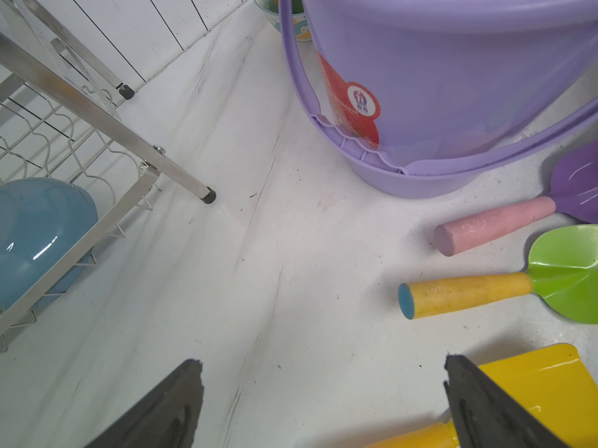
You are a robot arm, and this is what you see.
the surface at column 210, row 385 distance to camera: 0.219 m
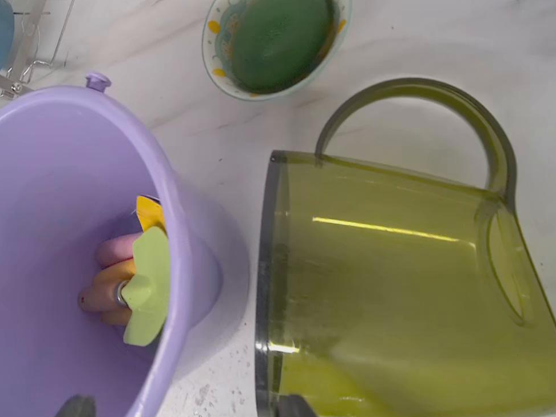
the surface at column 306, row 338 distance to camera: 0.226 m
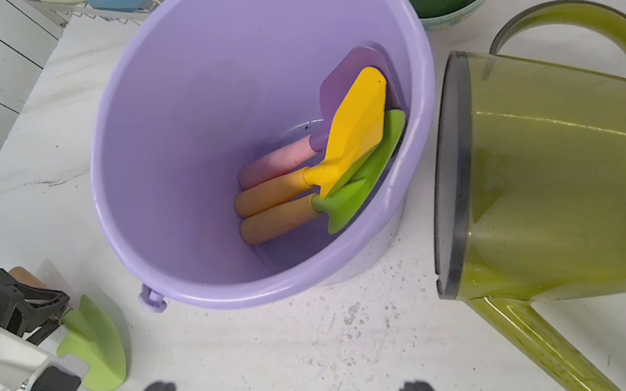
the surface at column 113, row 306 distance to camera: 0.419 m
